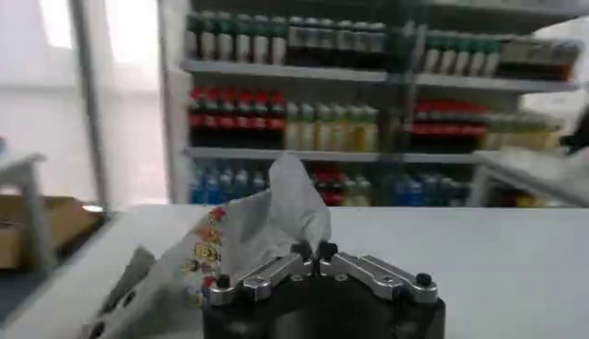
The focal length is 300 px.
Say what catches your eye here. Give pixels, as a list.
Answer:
- crumpled light grey printed shirt [261, 221]

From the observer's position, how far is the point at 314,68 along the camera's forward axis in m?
1.276

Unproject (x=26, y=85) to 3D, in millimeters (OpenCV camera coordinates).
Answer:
(-1550, -507, 1738)

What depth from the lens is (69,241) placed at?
5.666 ft

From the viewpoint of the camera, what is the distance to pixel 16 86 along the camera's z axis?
5.690 ft

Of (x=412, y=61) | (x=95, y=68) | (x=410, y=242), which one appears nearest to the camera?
(x=410, y=242)

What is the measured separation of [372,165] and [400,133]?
28.0cm

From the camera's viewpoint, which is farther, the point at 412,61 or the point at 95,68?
the point at 95,68

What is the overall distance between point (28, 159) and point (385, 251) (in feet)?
3.301

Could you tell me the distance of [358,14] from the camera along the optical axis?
5.056 ft

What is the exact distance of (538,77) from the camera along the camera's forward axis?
1.470 metres

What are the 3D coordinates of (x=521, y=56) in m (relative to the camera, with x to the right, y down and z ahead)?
(1.052, -0.543, 1.402)

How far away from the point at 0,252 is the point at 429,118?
217.2cm

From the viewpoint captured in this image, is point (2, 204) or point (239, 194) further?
point (2, 204)

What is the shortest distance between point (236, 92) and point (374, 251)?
1140 millimetres

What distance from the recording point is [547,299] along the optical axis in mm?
408

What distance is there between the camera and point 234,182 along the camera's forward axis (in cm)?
139.4

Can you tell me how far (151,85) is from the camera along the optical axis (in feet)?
5.895
